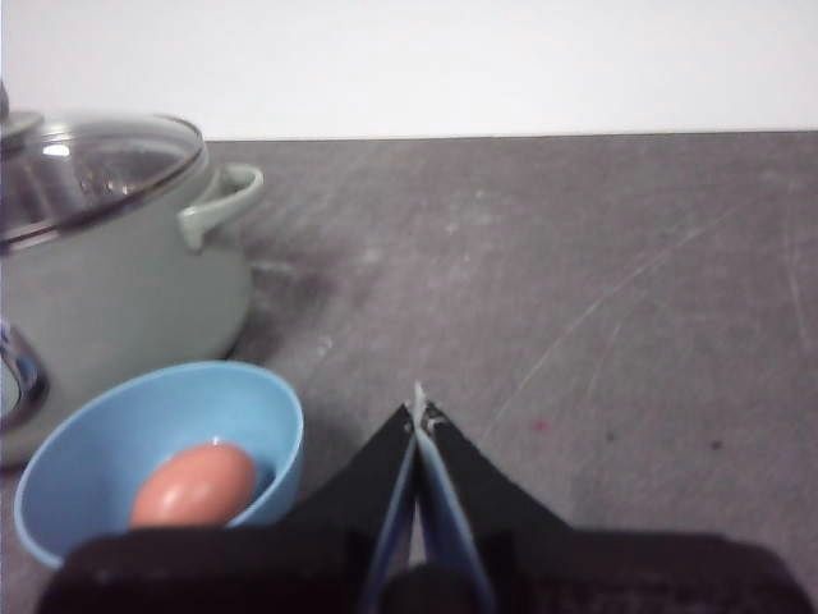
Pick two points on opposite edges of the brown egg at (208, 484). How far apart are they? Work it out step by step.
True size ≈ 5.0 cm
Opposite edges: (142, 486), (254, 483)
Apparent size = √((254 - 142)² + (486 - 483)²) = 112 px
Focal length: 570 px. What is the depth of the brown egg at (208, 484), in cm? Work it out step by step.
Depth = focal length × true size / apparent size = 570 × 5.0 / 112 = 25.4 cm
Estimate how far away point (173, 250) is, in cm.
31.2
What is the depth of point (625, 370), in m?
0.353
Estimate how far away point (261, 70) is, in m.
0.778
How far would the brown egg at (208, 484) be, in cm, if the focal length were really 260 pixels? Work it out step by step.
Depth = focal length × true size / apparent size = 260 × 5.0 / 112 = 11.6 cm
